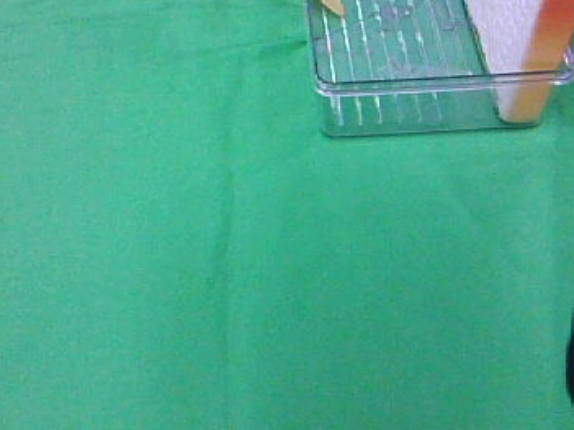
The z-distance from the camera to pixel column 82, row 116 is 453 millimeters.
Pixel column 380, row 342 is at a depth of 383 millimeters.
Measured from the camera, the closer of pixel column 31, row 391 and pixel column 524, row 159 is pixel column 31, row 391.
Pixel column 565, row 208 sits 422 millimeters from the camera.
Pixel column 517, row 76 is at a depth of 408 millimeters.
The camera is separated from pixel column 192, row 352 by 380 millimeters.
